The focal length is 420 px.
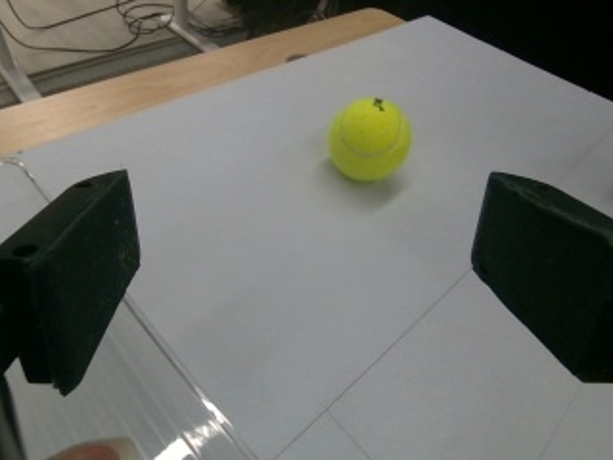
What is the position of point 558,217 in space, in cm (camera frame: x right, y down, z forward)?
(4.6, -0.2, 7.9)

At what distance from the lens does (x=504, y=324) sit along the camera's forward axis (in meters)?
0.28

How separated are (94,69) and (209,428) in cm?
183.1

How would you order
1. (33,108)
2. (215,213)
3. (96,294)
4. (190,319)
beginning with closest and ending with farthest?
1. (96,294)
2. (190,319)
3. (215,213)
4. (33,108)

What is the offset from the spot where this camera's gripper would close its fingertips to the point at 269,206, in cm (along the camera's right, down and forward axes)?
(-2.7, -1.4, 21.2)

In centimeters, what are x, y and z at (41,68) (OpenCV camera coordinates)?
(-106.9, -65.3, 159.8)

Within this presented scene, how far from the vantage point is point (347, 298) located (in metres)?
0.28

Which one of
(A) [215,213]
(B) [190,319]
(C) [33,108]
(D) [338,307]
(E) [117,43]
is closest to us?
(B) [190,319]

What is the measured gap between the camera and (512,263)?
3.54 inches

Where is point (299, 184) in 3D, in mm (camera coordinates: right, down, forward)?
(-6, -37, 342)

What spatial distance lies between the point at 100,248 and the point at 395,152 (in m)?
0.27

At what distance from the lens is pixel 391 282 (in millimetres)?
290

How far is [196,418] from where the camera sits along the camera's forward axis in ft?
0.68

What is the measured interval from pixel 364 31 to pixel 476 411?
1.845 feet

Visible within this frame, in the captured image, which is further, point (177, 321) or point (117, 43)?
point (117, 43)

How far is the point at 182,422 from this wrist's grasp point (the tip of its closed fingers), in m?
0.15

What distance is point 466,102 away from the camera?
19.06 inches

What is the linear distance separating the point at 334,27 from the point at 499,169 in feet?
1.19

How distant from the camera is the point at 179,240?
28.2cm

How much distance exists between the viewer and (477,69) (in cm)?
55.2

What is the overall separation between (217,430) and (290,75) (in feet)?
1.23

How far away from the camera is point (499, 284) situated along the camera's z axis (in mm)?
94

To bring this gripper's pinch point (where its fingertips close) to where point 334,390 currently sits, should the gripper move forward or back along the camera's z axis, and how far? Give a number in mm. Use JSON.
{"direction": "forward", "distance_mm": 124}

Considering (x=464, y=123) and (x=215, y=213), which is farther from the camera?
(x=464, y=123)

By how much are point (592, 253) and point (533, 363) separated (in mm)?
231

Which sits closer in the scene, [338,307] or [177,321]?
[177,321]

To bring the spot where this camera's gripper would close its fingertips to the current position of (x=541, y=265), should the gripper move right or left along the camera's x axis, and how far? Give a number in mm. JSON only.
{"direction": "right", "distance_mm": 47}
